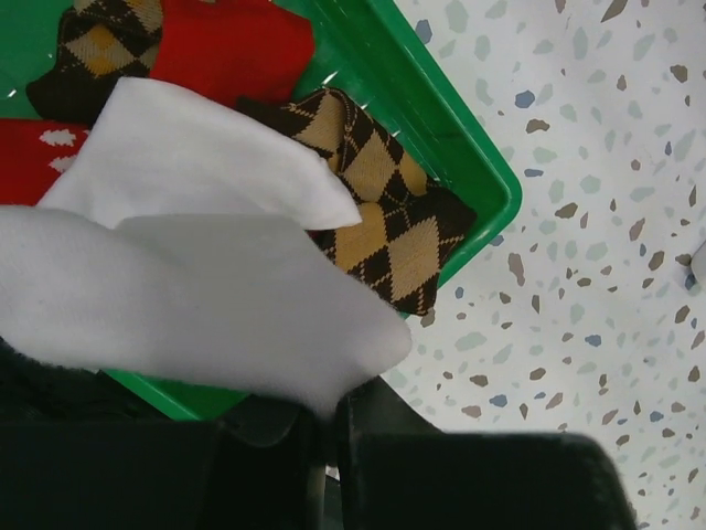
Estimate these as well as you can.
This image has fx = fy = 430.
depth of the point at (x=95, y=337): 8.4 centimeters.
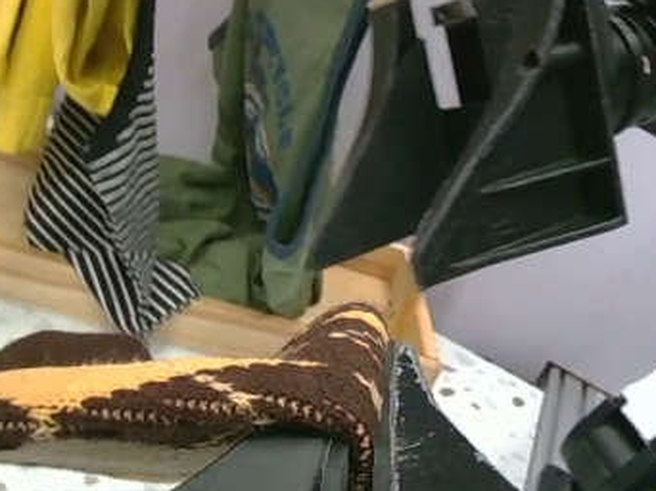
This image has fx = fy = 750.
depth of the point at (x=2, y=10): 55.7 centimeters.
